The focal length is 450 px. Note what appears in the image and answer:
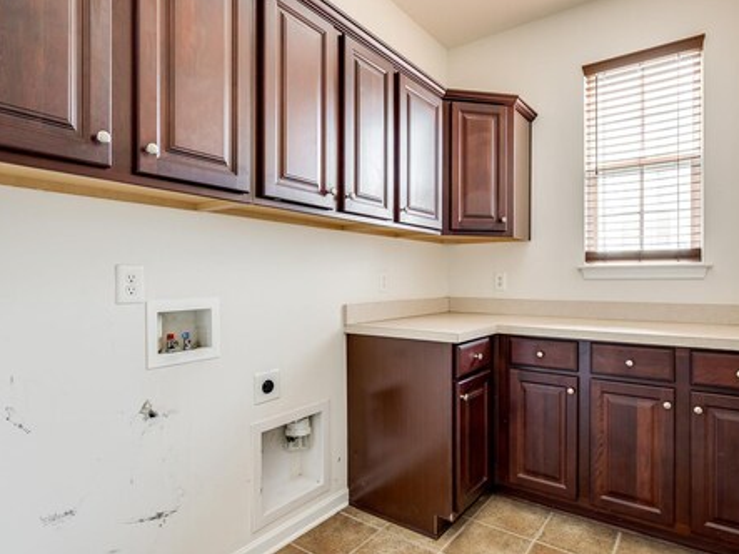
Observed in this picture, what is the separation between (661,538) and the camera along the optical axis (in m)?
1.87

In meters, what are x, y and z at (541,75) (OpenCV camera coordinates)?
(1.08, -1.26, 2.73)

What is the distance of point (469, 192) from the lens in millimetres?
2532

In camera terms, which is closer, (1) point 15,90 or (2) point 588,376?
(1) point 15,90

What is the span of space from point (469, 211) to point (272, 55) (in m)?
1.36

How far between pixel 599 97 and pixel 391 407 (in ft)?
6.94

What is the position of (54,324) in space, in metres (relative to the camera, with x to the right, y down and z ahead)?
(-0.89, 0.13, 1.38)

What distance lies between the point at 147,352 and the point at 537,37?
2.75 meters

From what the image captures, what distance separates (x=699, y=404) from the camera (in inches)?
68.7

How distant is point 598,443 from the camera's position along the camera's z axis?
199 centimetres

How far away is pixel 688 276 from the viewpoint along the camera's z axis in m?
2.23

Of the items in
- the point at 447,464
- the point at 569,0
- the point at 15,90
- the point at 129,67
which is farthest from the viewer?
the point at 569,0

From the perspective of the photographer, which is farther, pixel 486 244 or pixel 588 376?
pixel 486 244

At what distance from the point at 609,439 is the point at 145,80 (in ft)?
7.24

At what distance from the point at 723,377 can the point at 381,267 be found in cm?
168

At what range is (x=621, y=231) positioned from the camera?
2457mm

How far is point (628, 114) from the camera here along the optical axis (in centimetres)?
244

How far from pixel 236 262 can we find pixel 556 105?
6.91 feet

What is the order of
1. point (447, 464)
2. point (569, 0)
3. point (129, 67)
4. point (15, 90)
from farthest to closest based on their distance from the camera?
point (569, 0), point (447, 464), point (129, 67), point (15, 90)

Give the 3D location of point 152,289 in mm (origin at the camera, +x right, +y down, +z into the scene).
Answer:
(-715, 41, 1593)

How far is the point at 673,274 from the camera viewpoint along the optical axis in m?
2.27

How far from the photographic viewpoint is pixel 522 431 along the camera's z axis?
2.22m

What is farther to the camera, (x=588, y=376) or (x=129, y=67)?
(x=588, y=376)
